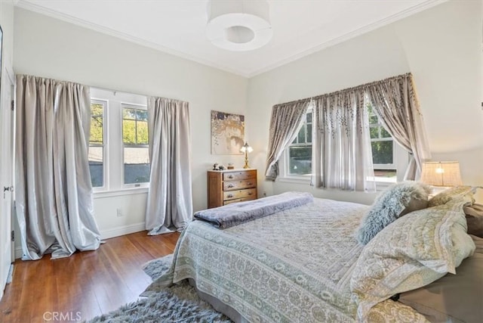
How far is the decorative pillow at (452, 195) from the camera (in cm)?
147.8
